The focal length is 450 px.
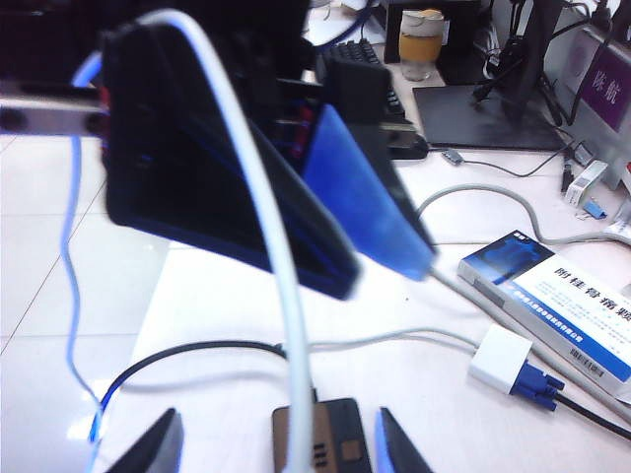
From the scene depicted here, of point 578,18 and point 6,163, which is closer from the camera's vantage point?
point 578,18

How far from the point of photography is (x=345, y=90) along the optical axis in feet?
0.516

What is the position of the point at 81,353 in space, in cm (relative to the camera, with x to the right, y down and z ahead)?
(-73.4, 36.1, 137.8)

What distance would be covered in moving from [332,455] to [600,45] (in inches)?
25.97

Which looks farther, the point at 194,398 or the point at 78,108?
the point at 194,398

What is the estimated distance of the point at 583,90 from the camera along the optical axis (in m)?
0.683

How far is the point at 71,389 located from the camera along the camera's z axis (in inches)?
50.70

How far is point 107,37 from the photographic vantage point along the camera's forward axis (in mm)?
108

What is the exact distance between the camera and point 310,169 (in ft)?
0.577

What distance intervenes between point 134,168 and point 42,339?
1.575 m

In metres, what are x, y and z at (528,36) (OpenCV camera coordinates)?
(0.324, -0.310, 0.703)

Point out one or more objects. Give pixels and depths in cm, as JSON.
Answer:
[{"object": "white adapter", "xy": [503, 360], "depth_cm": 41.7}, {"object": "book", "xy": [562, 304], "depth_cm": 45.7}]

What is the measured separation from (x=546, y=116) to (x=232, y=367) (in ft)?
2.233

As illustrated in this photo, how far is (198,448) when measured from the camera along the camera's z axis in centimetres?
37.3

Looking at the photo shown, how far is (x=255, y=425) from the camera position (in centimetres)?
38.8

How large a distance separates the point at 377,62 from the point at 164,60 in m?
0.892

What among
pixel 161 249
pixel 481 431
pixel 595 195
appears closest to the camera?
pixel 481 431

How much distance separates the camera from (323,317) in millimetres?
476
